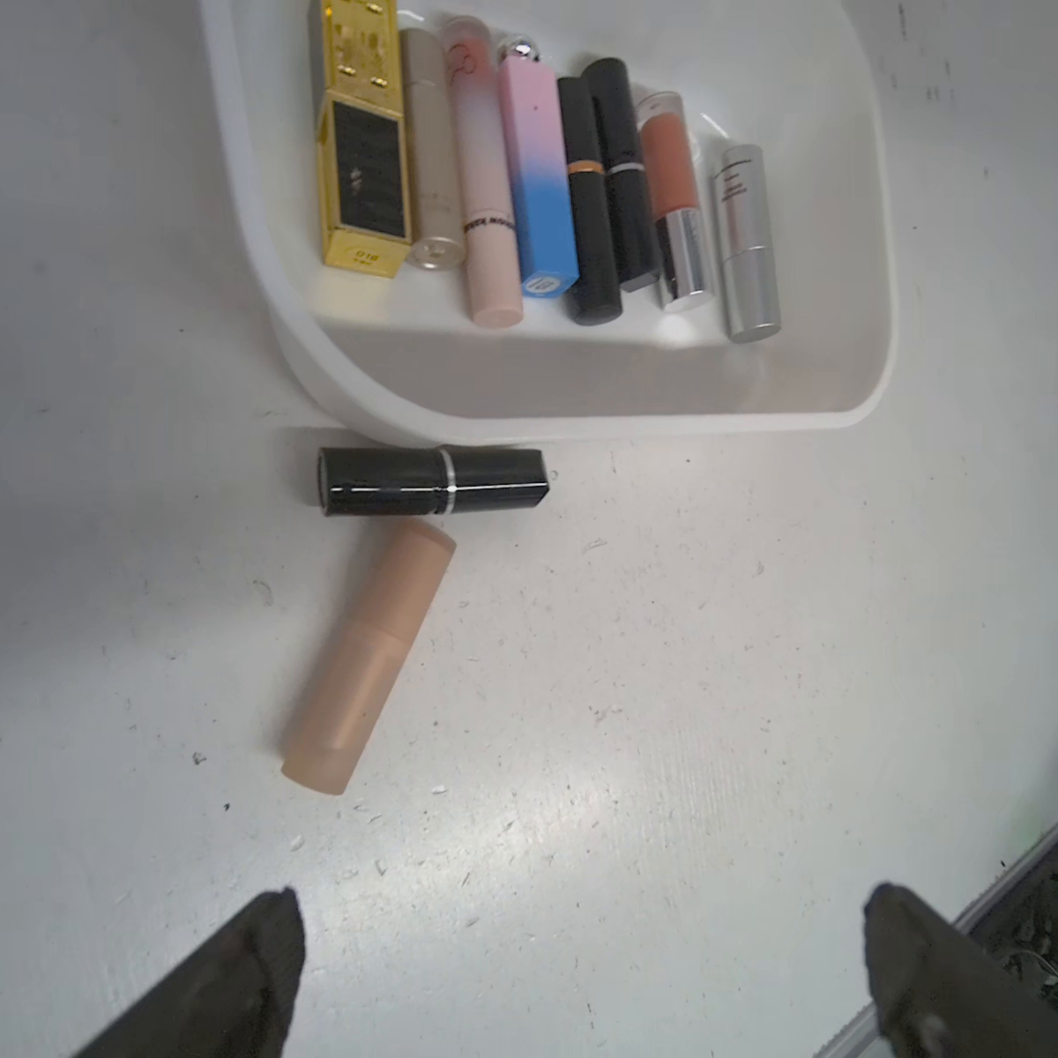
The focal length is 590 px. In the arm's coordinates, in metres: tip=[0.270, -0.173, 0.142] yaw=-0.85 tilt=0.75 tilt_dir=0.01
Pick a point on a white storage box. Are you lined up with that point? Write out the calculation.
White storage box: pixel (388, 350)
Going straight down, the gripper lands at: (369, 754)
Gap right in the image ≈ 0.005 m
Gap up in the image ≈ 0.131 m
Image right, in the arm's axes = (cos(yaw), sin(yaw)) = (cos(-0.85), sin(-0.85)) = (0.660, -0.751)
Image up, in the arm's axes = (-sin(yaw), cos(yaw)) = (0.751, 0.660)
Move = gap right × image right + gap up × image up = 0.005 × (0.660, -0.751) + 0.131 × (0.751, 0.660) = (0.102, 0.083) m
Goal = tip + move = (0.270, -0.173) + (0.102, 0.083) = (0.372, -0.090) m
Length of the move = √(0.102² + 0.083²) = 0.132 m
Lined up (within 0.02 m)? 0.132 ≥ 0.02, so no
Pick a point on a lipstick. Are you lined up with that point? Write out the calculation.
Lipstick: pixel (605, 75)
Going straight down, the gripper lands at: (369, 754)
Gap right in the image ≈ 0.086 m
Gap up in the image ≈ 0.251 m
Image right, in the arm's axes = (cos(yaw), sin(yaw)) = (cos(-0.85), sin(-0.85)) = (0.660, -0.751)
Image up, in the arm's axes = (-sin(yaw), cos(yaw)) = (0.751, 0.660)
Move = gap right × image right + gap up × image up = 0.086 × (0.660, -0.751) + 0.251 × (0.751, 0.660) = (0.245, 0.101) m
Goal = tip + move = (0.270, -0.173) + (0.245, 0.101) = (0.515, -0.072) m
Length of the move = √(0.245² + 0.101²) = 0.265 m
Lined up (within 0.02 m)? 0.265 ≥ 0.02, so no
